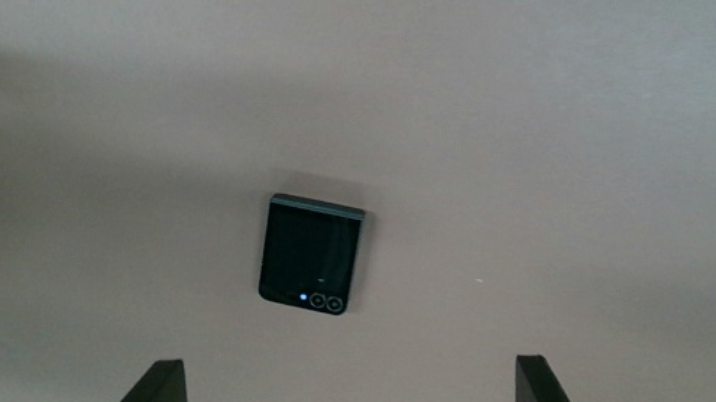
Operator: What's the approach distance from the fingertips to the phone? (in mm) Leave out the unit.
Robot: 258
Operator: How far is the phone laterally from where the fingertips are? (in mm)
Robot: left 46
